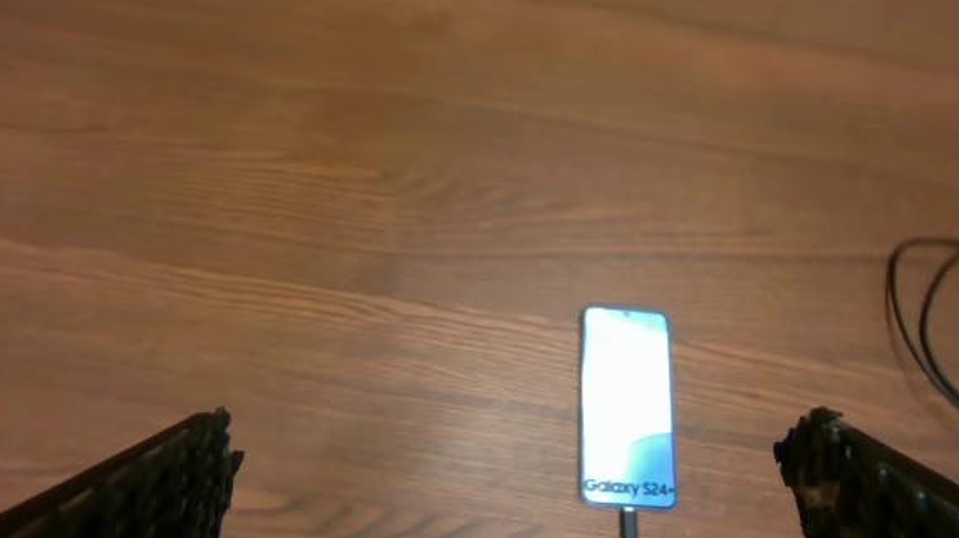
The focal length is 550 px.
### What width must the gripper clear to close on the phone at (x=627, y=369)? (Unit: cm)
About 7.7 centimeters.

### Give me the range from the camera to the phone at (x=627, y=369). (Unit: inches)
Looks like 18.1 inches.

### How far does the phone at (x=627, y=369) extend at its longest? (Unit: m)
0.158 meters, roughly.

